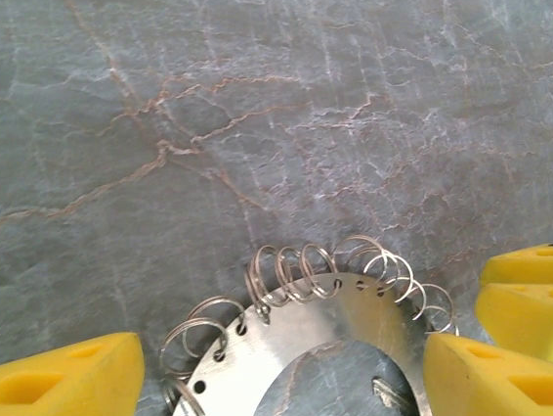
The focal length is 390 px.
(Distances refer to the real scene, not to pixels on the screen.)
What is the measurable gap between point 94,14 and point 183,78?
34 millimetres

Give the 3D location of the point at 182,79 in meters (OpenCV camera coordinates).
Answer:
(-0.034, -0.047, 0.140)

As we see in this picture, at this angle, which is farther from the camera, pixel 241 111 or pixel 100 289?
pixel 241 111

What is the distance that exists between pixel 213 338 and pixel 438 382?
0.251 ft

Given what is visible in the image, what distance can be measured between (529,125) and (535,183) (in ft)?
0.134

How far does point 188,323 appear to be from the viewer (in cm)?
13.1

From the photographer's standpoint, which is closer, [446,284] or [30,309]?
[30,309]

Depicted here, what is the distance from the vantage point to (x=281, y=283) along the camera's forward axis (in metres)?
0.151

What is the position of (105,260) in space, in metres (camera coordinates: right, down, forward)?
(-0.054, 0.017, 0.120)

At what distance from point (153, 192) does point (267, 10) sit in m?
0.093

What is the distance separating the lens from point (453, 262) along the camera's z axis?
20.6 centimetres

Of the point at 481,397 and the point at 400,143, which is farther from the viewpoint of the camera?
the point at 400,143

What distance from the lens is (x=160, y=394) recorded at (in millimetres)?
124

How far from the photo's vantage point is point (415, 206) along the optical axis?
196mm

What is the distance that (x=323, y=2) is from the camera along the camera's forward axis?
0.180 metres

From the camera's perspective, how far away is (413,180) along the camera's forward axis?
0.198m

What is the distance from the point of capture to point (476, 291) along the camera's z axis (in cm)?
21.3
